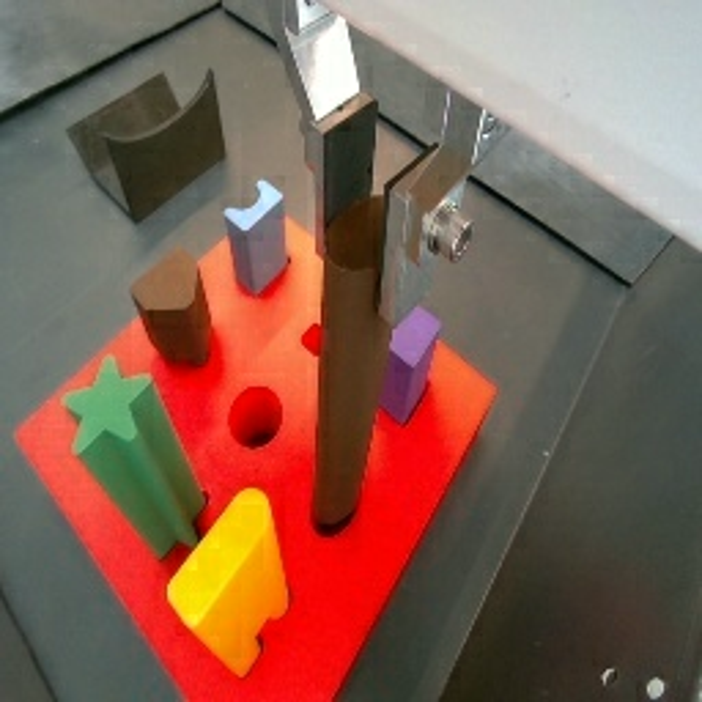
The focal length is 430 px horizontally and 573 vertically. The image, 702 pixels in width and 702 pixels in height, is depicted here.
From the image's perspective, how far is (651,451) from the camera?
0.761ft

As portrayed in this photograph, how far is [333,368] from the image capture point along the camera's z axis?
0.164m

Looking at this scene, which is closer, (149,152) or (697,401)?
(697,401)

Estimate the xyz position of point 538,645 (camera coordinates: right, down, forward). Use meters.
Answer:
(0.099, 0.111, 0.215)

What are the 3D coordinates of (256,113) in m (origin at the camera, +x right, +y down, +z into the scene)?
(-0.107, -0.223, 0.529)

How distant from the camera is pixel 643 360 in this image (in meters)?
0.299

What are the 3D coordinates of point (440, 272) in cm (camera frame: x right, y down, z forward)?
(9.5, -6.0, 41.9)

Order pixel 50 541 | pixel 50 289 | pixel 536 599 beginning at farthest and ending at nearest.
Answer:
pixel 50 289, pixel 50 541, pixel 536 599

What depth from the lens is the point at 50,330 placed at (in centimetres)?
37.2

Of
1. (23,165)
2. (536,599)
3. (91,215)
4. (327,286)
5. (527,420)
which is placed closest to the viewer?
(327,286)

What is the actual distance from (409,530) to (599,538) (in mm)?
101

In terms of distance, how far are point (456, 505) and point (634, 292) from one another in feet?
0.793

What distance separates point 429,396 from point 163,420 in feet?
0.575

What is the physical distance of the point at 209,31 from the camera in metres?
0.618

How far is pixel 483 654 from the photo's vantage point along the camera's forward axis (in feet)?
0.824

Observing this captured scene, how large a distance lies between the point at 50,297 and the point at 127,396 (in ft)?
0.936

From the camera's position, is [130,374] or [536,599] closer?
[536,599]

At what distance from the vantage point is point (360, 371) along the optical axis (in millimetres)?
162

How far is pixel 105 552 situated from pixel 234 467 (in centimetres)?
7.9

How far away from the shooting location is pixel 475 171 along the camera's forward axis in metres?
0.477

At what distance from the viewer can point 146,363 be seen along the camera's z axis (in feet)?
0.987

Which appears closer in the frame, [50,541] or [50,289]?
[50,541]
